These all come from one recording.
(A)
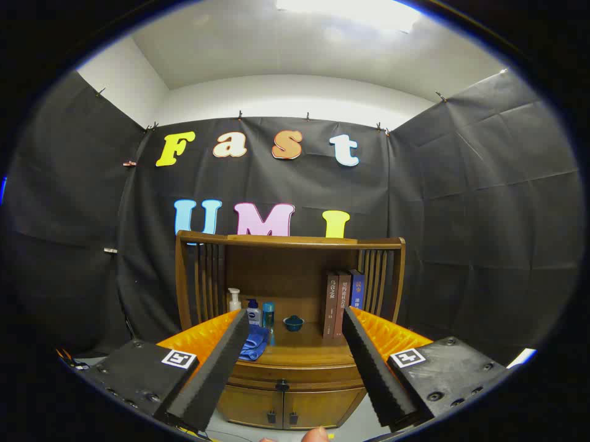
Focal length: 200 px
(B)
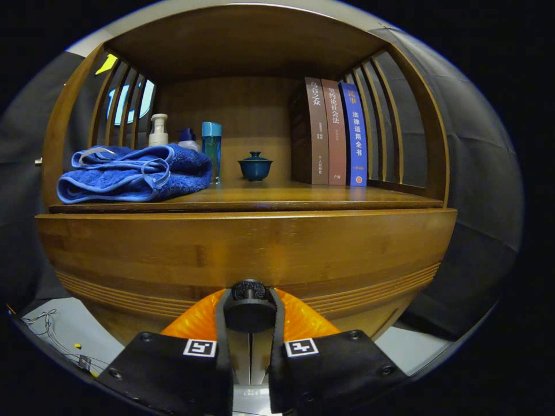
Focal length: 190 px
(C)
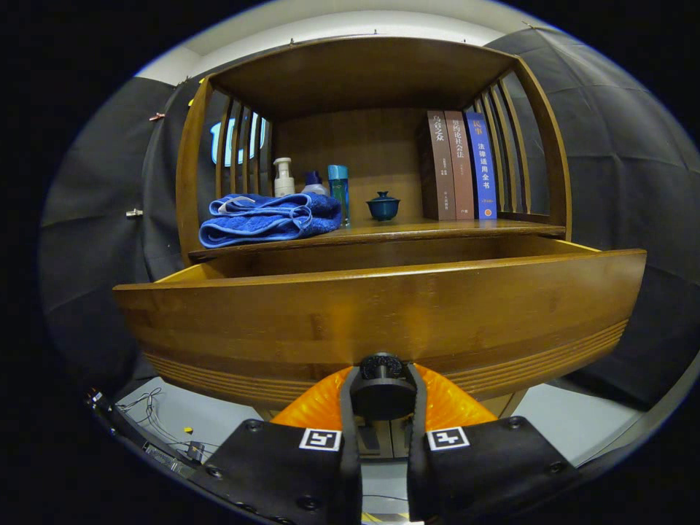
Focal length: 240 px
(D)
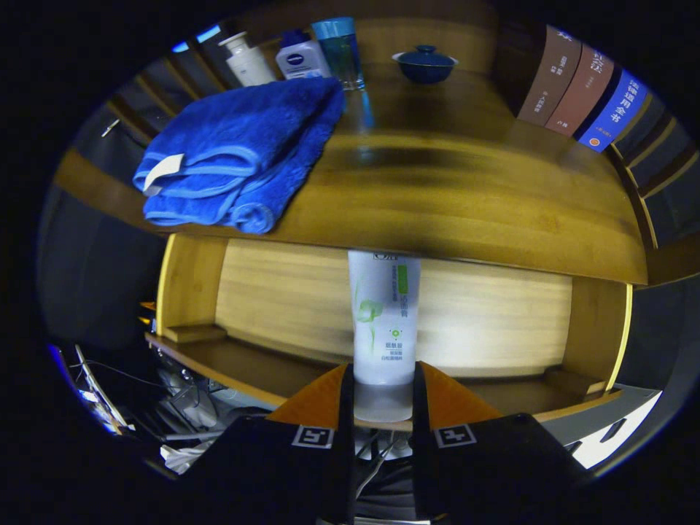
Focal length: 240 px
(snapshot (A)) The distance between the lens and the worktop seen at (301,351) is 0.48 m.
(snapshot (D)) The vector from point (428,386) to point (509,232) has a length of 0.13 m.
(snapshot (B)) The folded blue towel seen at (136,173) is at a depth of 0.14 m.
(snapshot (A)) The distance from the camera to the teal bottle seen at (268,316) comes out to 0.60 m.
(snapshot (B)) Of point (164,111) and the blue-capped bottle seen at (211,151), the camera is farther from point (164,111).
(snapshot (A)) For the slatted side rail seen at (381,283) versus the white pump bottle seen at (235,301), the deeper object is the white pump bottle.
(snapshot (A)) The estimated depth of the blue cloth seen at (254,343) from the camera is 0.44 m.
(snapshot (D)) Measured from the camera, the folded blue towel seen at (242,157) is 0.13 m away.
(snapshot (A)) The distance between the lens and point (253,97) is 1.38 m.
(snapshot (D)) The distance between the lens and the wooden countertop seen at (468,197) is 0.15 m.
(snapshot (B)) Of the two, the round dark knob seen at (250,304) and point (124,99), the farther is point (124,99).
